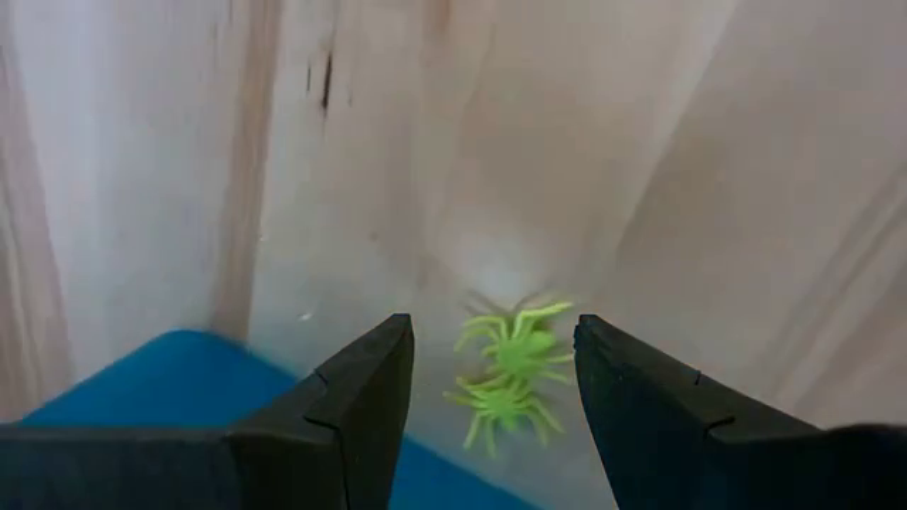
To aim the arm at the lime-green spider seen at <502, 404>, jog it three millimetres to the right and thirty millimetres down.
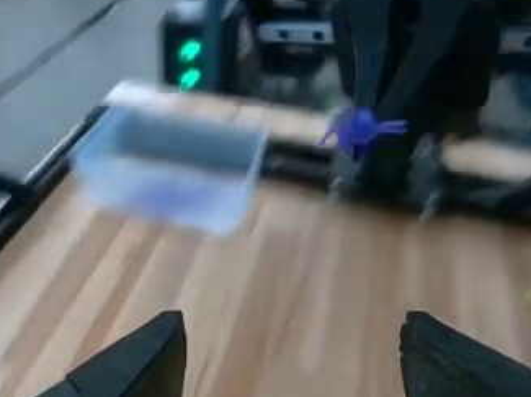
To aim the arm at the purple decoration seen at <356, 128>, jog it thirty-four millimetres to the right and twenty-seven millimetres up.
